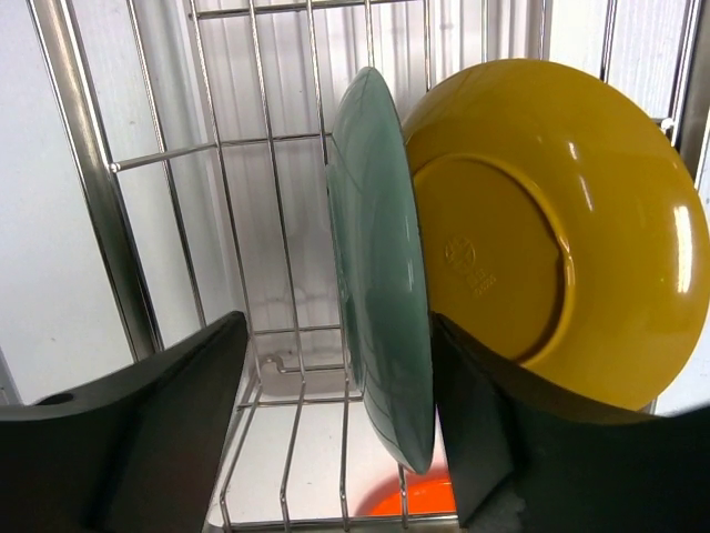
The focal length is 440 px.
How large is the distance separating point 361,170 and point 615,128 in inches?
3.04

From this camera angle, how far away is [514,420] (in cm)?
7.0

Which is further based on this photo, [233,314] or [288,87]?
[288,87]

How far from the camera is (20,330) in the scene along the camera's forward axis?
30.5 centimetres

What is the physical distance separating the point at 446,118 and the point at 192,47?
0.547 feet

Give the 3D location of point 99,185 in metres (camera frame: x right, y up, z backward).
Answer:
(-0.075, 0.026, -0.127)

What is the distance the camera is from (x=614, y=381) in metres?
0.143

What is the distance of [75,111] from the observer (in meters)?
0.119

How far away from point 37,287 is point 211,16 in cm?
21.3

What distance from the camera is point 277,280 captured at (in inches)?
11.24

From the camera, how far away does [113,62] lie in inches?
9.64

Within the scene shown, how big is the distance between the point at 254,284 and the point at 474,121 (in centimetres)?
18.7

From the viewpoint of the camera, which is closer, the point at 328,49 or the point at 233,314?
the point at 233,314

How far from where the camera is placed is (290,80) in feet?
0.787

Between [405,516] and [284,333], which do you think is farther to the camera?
[284,333]

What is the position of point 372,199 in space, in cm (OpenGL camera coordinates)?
(0.4, 1.9, -11.1)

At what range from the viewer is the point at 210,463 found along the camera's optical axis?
0.110 m

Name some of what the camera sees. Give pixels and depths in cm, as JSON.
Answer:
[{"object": "upright round teal plate", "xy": [384, 278], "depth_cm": 11.1}]
